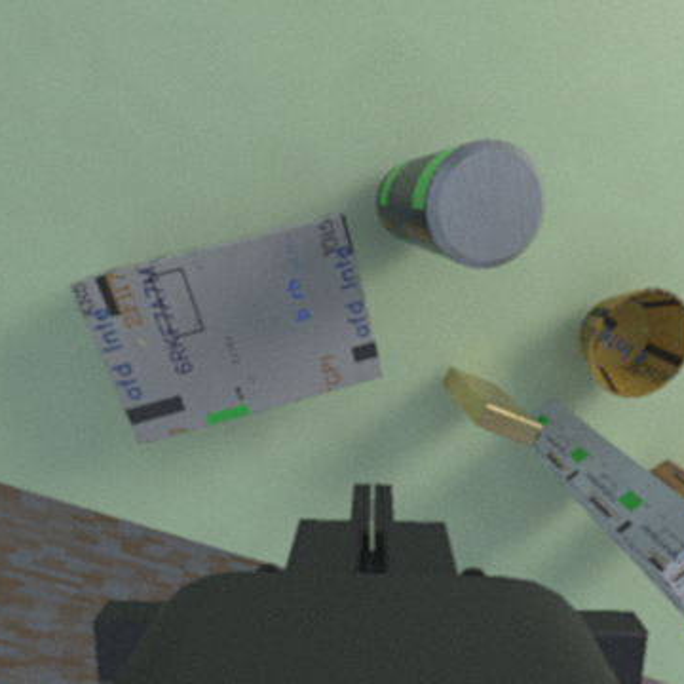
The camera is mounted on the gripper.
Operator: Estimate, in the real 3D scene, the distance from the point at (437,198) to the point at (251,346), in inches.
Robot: 5 inches
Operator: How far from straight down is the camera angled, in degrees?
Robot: 17 degrees
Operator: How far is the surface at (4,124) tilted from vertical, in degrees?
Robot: 90 degrees
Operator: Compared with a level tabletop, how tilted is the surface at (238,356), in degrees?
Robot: 0 degrees
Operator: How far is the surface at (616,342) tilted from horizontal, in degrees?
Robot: 0 degrees
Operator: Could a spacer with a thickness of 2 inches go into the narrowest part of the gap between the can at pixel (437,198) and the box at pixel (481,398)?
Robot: yes
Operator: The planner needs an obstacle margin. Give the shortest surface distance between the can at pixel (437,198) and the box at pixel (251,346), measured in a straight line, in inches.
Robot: 1 inch
